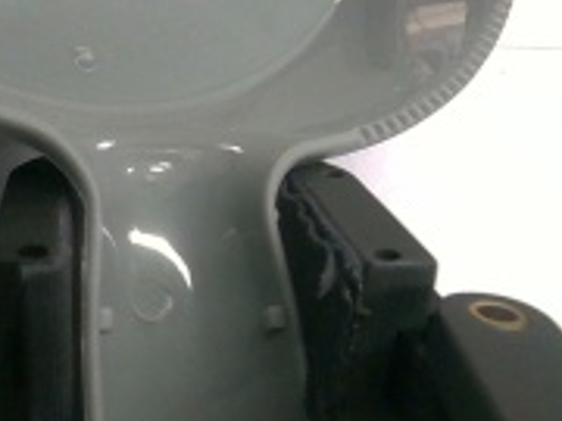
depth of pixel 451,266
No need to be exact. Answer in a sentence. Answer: It's roughly 18 centimetres from the lens.
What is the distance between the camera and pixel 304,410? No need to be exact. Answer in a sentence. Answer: Pixel 304,410 sits about 9 centimetres away.
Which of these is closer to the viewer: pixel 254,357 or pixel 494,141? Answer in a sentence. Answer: Pixel 254,357 is the nearer one.
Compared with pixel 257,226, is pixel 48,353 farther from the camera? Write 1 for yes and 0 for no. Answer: 0
